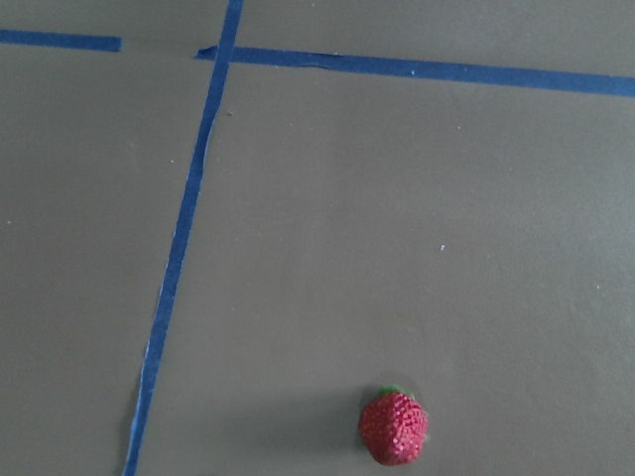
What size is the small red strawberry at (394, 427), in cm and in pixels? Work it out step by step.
Actual size ≈ 3.2 cm
Opposite edges: (370, 452), (419, 403)
Size in pixels = √((419 - 370)² + (452 - 403)²) = 69 px
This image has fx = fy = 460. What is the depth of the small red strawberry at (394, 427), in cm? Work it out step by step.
Distance = focal length · actual size / size in pixels = 460 · 3.2 / 69 = 21.3 cm
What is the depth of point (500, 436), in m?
0.217
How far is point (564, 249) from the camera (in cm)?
22.2
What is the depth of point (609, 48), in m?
0.230
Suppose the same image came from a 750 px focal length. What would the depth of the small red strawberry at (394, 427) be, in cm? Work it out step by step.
Distance = focal length · actual size / size in pixels = 750 · 3.2 / 69 = 34.8 cm
